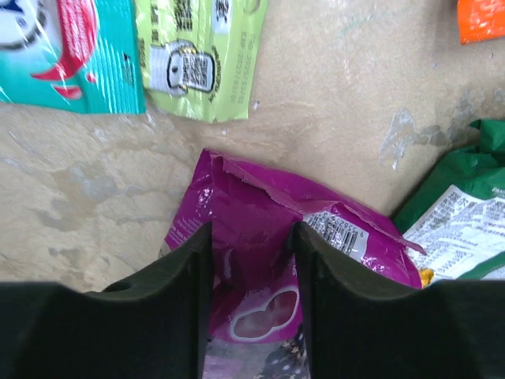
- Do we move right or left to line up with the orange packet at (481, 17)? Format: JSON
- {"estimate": "right"}
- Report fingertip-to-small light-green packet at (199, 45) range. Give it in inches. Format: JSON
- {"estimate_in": 3.2}
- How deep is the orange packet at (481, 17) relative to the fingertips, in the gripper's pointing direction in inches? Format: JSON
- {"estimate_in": 2.0}
